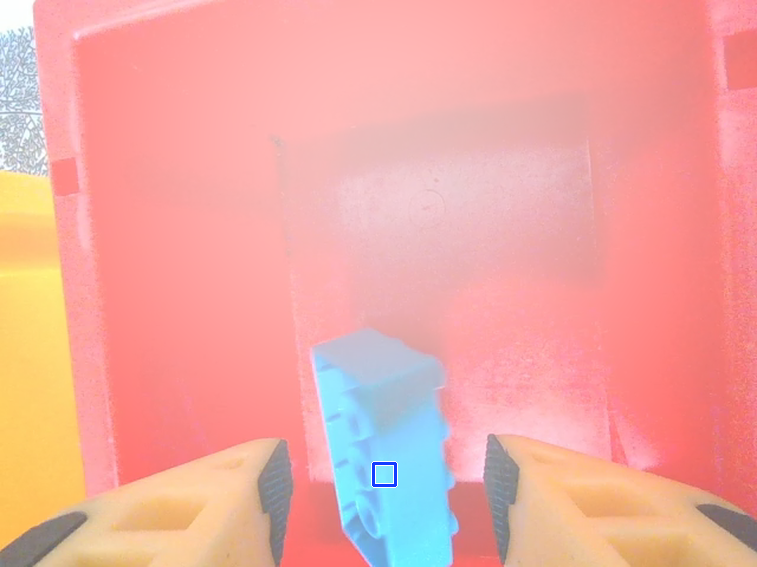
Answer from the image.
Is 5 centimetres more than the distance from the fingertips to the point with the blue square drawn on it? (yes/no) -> yes
